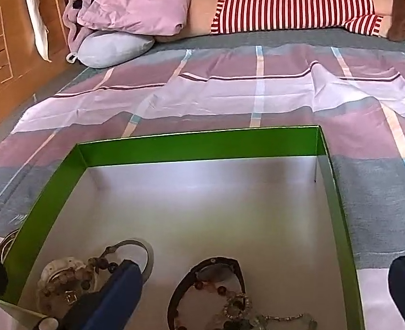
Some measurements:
**Tell me by how much the long striped plush toy located at (319, 2) is farther from the camera than the green box located at (194, 145).**
49.1 cm

**Tell me by how much point (47, 74) is farther from the camera than point (140, 217).**
46.3 cm

**Tell me by how much the blue pillow located at (112, 50) is farther from the camera than point (157, 113).**
28.3 cm

